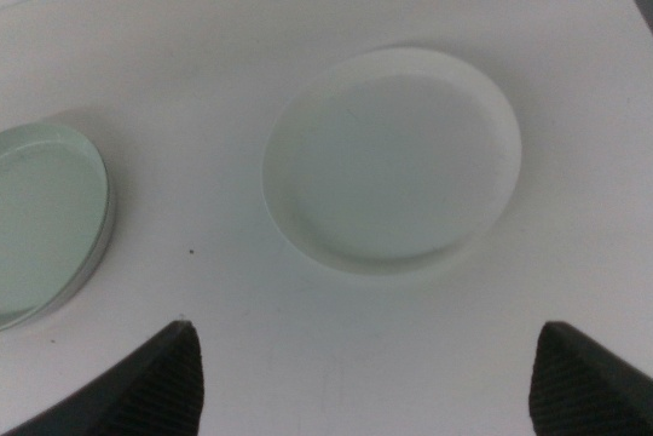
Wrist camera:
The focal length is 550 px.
Q: Say the mint green bowl at x=22, y=230 is blown rightward. Does it drift toward the middle or the edge of the image?
A: the middle
Q: With x increasing rightward, is the step dx from the image centre to the mint green bowl at x=22, y=230 positive?
A: no
